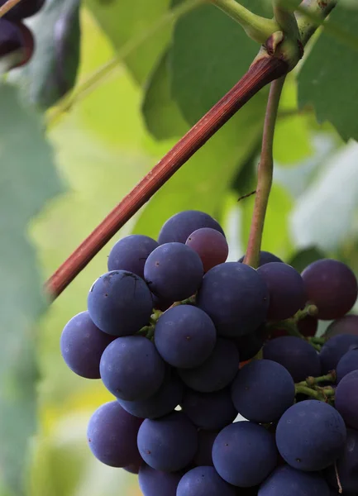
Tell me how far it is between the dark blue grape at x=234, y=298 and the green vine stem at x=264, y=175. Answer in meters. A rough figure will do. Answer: Around 0.05 meters
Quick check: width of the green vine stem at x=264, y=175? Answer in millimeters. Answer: Around 4 millimeters
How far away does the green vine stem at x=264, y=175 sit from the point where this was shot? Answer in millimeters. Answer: Around 262 millimeters
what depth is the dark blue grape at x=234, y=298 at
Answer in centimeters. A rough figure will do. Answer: Around 23 centimeters
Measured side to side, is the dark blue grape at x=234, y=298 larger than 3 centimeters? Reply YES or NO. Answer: NO
